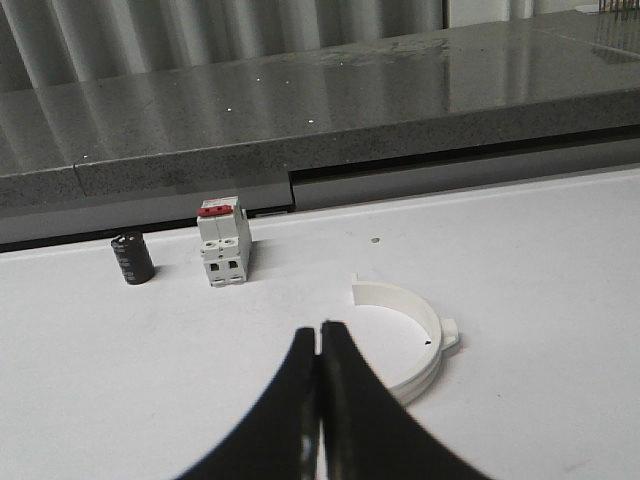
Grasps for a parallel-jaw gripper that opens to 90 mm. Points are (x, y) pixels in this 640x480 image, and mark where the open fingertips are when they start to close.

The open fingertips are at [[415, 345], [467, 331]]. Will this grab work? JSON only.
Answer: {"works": true}

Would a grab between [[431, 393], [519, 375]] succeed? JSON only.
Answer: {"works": false, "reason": "finger_hits_object"}

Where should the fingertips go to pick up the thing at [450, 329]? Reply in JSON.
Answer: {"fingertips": [[414, 341], [468, 331]]}

